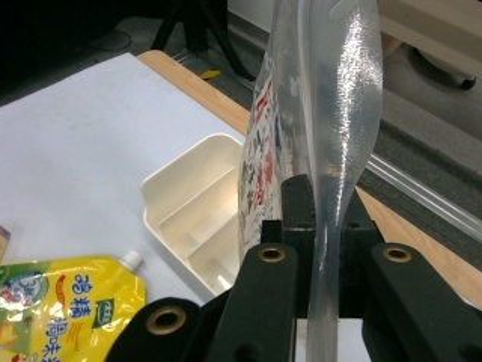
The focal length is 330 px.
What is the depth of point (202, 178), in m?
0.442
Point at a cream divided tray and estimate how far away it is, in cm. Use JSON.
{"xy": [207, 220], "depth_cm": 43.9}
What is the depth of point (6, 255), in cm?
39.3
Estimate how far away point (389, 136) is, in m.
1.442
